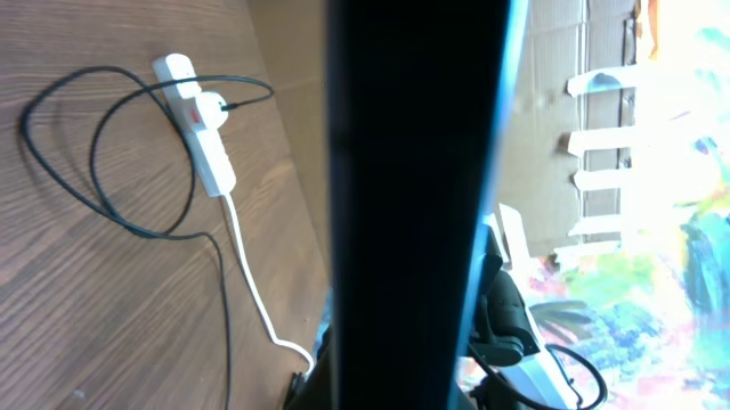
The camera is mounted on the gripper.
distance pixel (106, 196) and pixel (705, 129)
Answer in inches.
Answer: 49.5 inches.
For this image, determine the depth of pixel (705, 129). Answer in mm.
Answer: 921 millimeters.
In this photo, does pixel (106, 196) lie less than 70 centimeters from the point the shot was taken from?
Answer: Yes.
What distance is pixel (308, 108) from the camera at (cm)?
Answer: 95.2 centimeters.
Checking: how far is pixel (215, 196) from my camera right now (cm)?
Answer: 57.0 centimeters.
